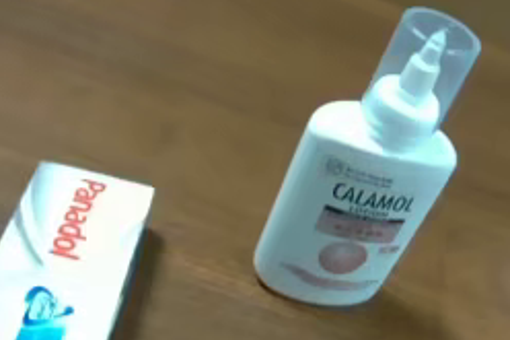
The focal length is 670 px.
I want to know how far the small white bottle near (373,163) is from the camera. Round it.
25 cm.
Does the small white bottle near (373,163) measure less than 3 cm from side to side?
No.
